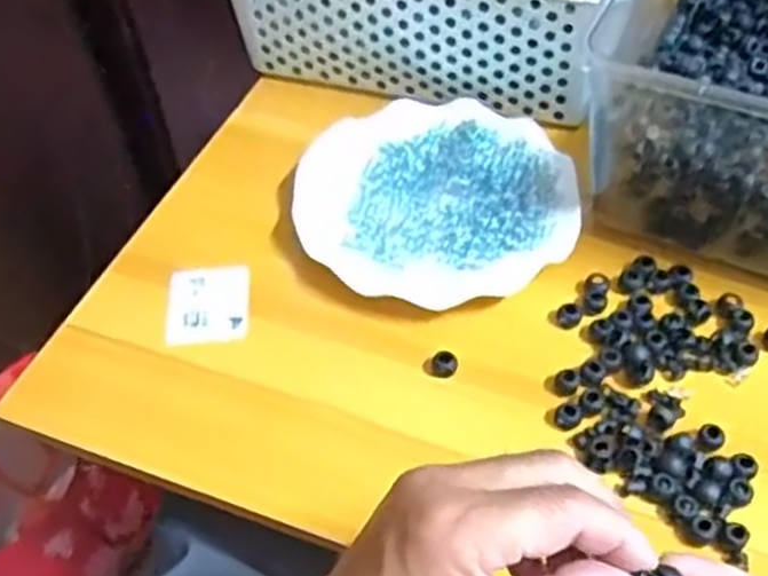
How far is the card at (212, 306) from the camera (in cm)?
57.3
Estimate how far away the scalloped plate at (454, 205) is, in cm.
59.6
